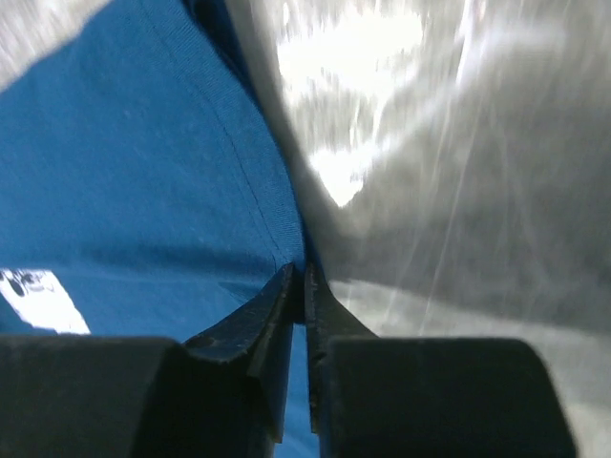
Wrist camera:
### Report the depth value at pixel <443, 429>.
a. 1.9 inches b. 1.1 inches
b

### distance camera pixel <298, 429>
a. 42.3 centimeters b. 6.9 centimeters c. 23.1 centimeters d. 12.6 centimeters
c

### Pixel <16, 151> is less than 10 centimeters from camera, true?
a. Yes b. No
b

